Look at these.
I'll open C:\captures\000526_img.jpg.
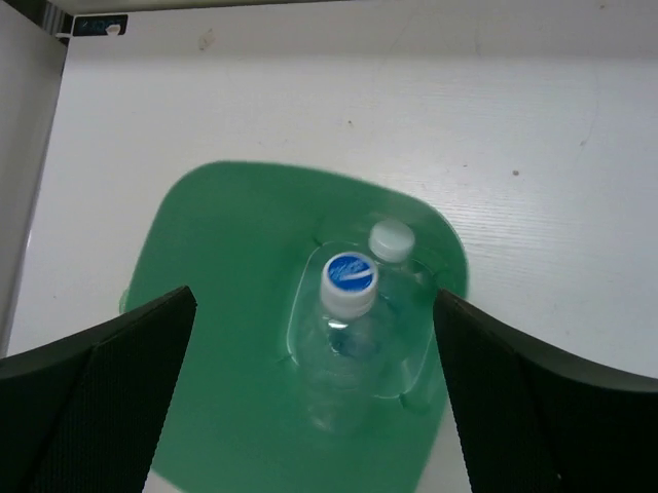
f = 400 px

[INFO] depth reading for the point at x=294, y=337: 47 centimetres.
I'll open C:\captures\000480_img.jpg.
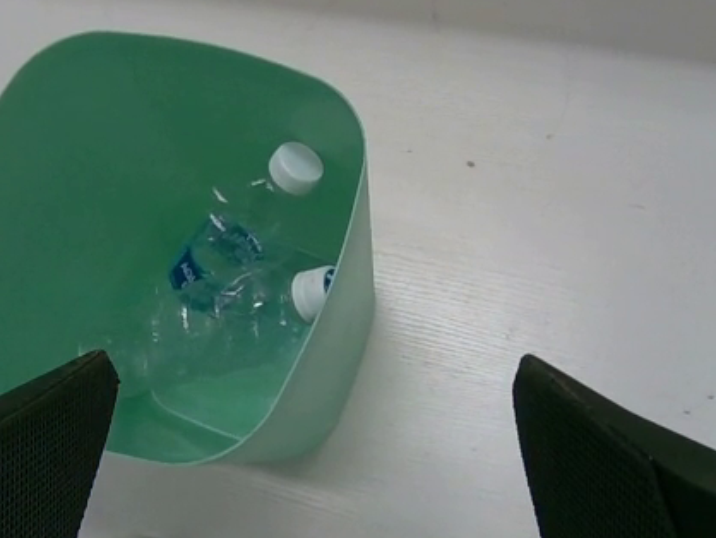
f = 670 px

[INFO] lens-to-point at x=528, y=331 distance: 55 centimetres.
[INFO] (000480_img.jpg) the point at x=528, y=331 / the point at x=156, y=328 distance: 30 centimetres.
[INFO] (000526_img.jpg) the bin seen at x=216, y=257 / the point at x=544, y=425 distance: 29 centimetres.
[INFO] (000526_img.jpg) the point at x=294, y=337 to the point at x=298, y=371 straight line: 4 centimetres.
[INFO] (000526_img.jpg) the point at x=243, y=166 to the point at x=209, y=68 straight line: 40 centimetres.
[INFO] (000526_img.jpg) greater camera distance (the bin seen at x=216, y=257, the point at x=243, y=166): The bin seen at x=216, y=257.
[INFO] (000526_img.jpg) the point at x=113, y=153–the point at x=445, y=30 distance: 50 centimetres.
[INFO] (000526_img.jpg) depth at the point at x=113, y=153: 61 centimetres.
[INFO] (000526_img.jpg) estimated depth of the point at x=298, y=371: 46 centimetres.
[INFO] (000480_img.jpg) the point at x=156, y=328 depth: 53 centimetres.
